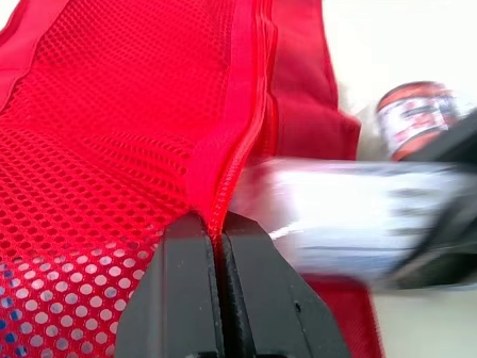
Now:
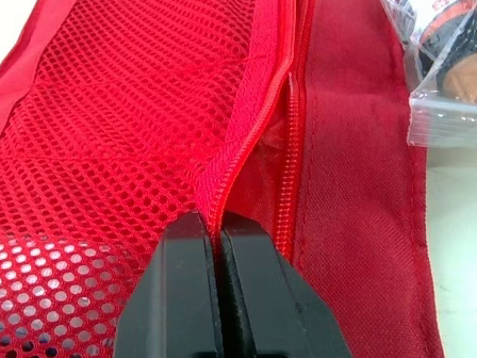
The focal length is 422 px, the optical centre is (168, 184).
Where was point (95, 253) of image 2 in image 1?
hidden
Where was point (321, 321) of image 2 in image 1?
on the gripper
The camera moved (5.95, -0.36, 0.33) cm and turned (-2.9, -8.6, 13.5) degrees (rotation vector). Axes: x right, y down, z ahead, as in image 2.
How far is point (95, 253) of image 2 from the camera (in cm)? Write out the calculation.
Match in image 1: hidden, so can't triangulate
Estimated depth ≈ 10.9 cm
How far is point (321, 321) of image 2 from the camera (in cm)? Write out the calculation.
Match in image 1: it moves with the camera, so can't triangulate
Estimated depth ≈ 6.1 cm
